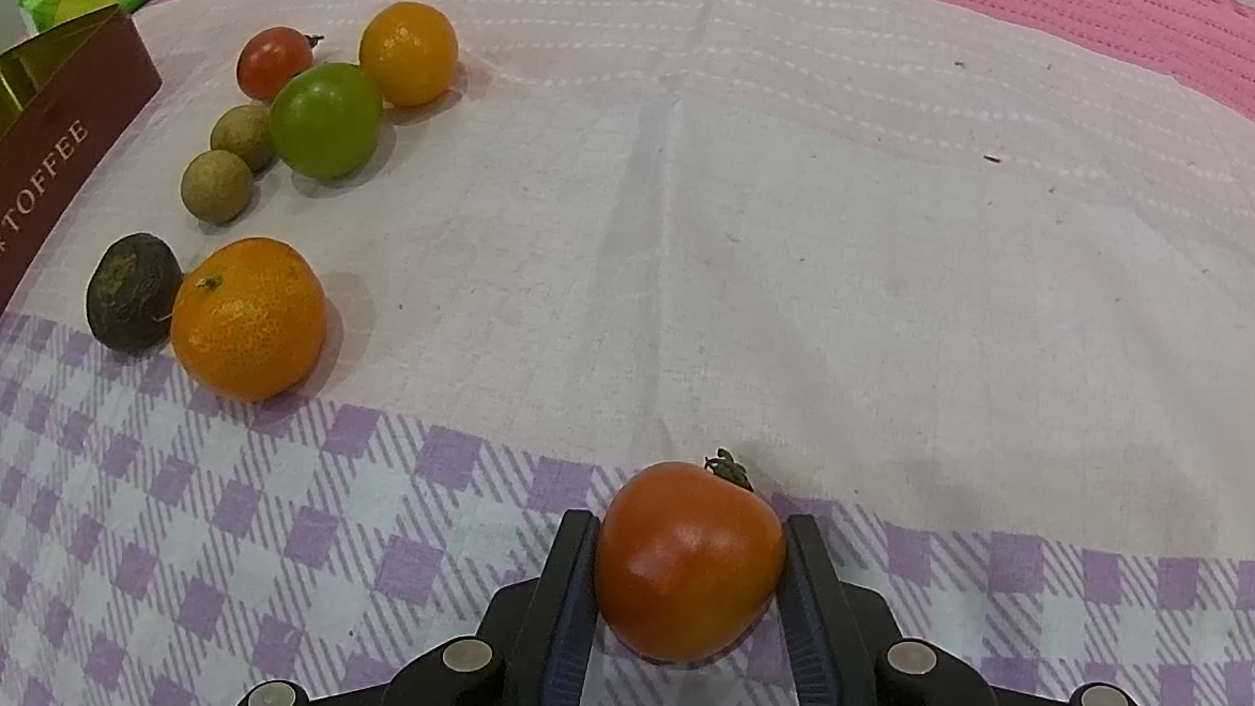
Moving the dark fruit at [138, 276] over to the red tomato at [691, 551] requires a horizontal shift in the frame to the right.
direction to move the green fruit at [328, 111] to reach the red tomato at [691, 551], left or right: right
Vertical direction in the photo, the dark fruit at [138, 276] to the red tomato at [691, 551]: down.
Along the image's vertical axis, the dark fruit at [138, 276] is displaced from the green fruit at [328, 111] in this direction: down.
